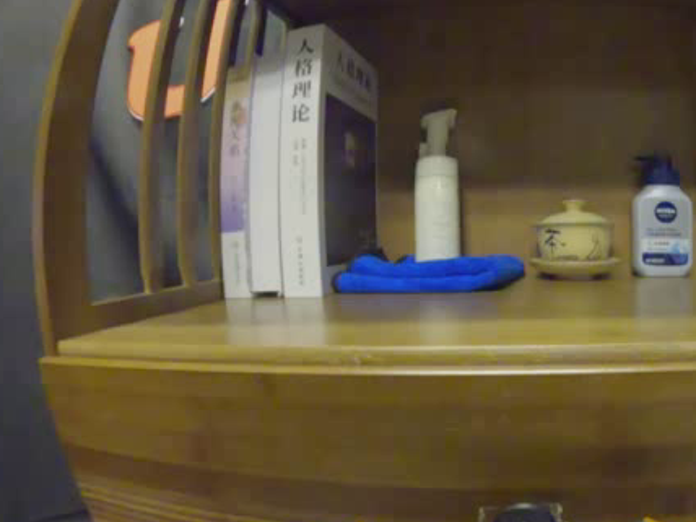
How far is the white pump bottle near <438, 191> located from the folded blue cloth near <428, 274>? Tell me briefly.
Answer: approx 5.0 inches
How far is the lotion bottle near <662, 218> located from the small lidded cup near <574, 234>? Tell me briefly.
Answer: approx 4.0 inches
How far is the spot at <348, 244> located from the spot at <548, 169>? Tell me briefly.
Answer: approx 8.8 inches
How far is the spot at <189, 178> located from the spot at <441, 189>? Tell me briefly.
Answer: approx 9.3 inches
